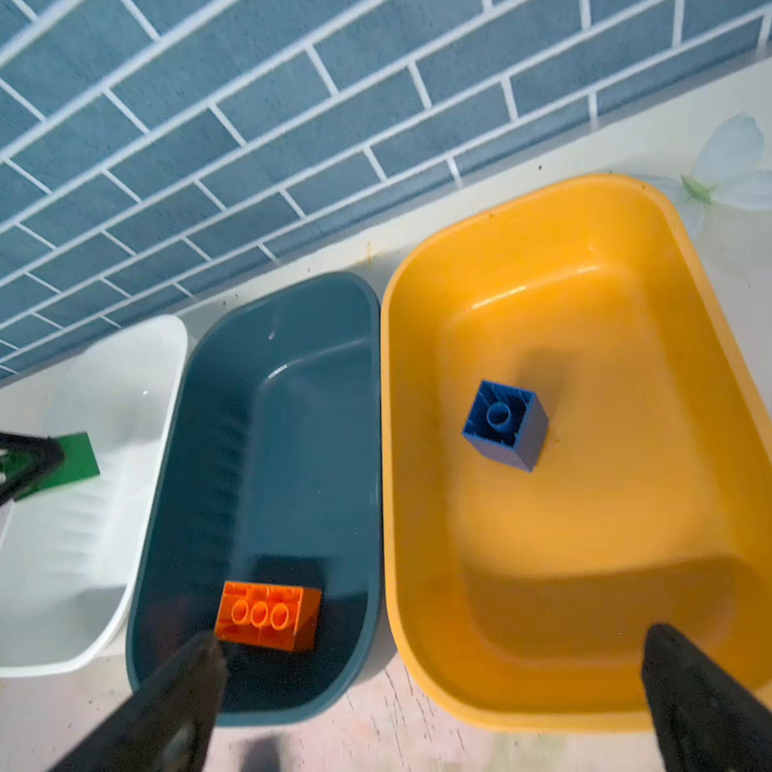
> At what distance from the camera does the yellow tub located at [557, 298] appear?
29.6cm.
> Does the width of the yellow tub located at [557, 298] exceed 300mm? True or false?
False.
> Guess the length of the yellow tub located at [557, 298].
24.4cm.
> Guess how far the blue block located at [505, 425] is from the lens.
23.5cm.
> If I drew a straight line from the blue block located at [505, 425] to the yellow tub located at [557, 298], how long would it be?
10.8cm.
